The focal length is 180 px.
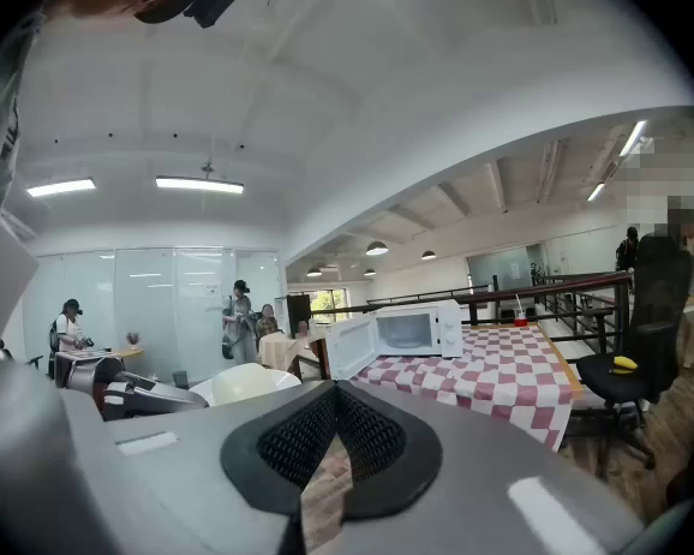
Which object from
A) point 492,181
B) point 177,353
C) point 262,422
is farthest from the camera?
point 492,181

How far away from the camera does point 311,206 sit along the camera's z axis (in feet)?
10.246

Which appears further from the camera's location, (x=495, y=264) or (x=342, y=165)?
(x=495, y=264)

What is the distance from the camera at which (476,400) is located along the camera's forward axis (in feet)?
1.474

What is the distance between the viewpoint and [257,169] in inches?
106.59

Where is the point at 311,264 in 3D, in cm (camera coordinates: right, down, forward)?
(-114.8, -41.4, 581.2)

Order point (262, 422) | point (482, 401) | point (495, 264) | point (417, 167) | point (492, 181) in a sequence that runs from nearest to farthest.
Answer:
point (262, 422), point (482, 401), point (417, 167), point (492, 181), point (495, 264)

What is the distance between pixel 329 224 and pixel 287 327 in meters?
1.684

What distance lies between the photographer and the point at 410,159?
1.742 m

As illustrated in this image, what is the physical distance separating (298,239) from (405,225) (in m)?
3.522

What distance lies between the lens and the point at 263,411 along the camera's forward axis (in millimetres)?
66

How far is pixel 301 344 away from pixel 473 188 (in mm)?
5130

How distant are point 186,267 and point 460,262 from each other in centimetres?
695.3

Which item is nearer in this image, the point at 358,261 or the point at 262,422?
the point at 262,422

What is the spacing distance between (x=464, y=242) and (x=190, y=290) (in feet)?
23.160

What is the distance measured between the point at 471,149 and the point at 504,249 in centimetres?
462.2

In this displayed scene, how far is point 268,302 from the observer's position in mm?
3505

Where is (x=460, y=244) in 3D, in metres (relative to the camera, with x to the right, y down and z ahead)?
(3.608, -1.078, 5.277)

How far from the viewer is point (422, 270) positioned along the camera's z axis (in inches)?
238.14

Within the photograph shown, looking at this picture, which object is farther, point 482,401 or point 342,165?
point 342,165

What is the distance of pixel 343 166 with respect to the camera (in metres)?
2.473

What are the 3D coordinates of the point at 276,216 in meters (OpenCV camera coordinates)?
(-1.539, -1.357, 3.761)

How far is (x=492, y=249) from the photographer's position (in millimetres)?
4589
